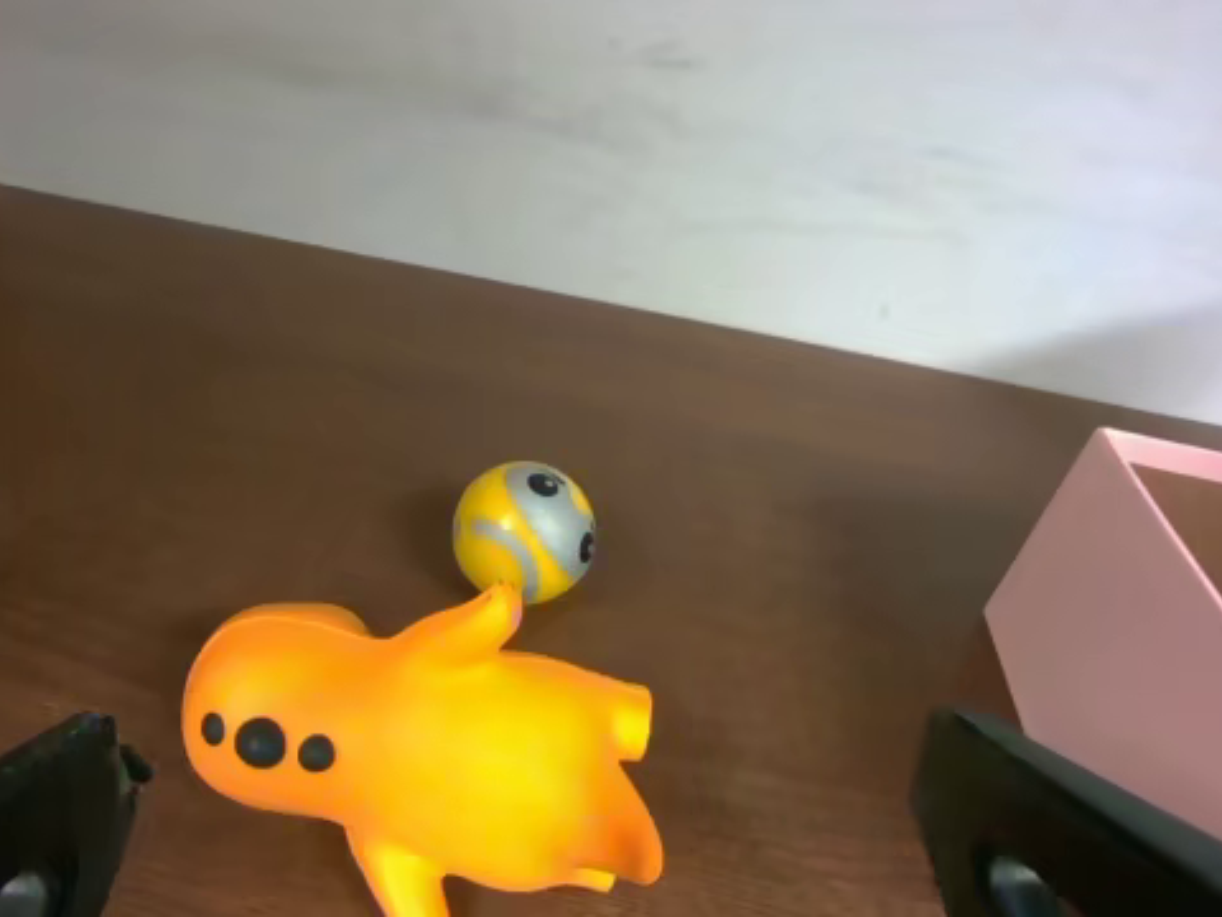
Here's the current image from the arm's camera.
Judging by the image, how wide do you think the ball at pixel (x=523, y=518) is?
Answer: The width across the ball at pixel (x=523, y=518) works out to 5.4 cm.
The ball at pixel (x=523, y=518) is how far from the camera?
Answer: Measured from the camera, the ball at pixel (x=523, y=518) is 30.7 cm away.
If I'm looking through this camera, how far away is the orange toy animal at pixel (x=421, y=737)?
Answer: Looking through the camera, the orange toy animal at pixel (x=421, y=737) is about 21.4 cm away.
